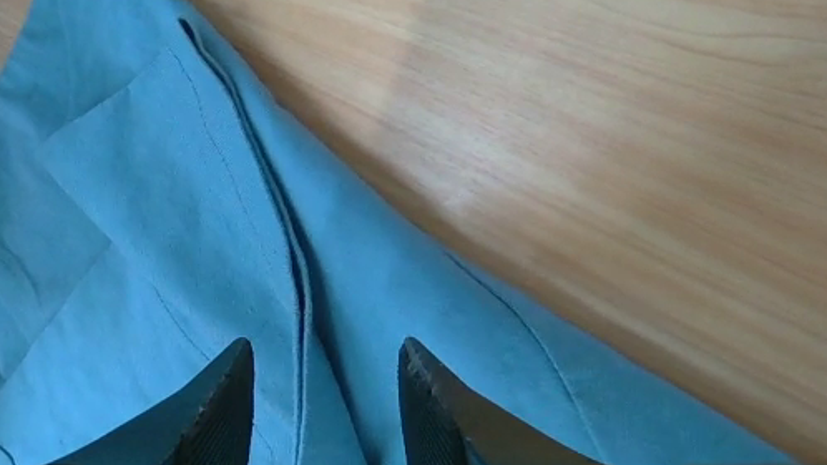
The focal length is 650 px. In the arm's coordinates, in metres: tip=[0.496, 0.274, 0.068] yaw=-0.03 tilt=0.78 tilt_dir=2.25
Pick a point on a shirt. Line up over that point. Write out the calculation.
Shirt: pixel (308, 301)
Going straight down, the gripper lands at: (389, 310)
Offset right in the picture ≈ -0.025 m
Offset up in the picture ≈ -0.002 m
Picture right, in the arm's axes = (cos(yaw), sin(yaw)) = (cos(-0.03), sin(-0.03)) = (1.000, -0.030)
Picture up, in the arm's axes = (-sin(yaw), cos(yaw)) = (0.030, 1.000)
Move = offset right * picture right + offset up * picture up = -0.025 * (1.000, -0.030) + (-0.002) * (0.030, 1.000) = (-0.025, -0.001) m
Target = tip + move = (0.496, 0.274) + (-0.025, -0.001) = (0.471, 0.273) m
Length of the move = sqrt((-0.025)^2 + (-0.001)^2) = 0.025 m
Already lined up (within 0.02 m)? 0.025 >= 0.02, so no
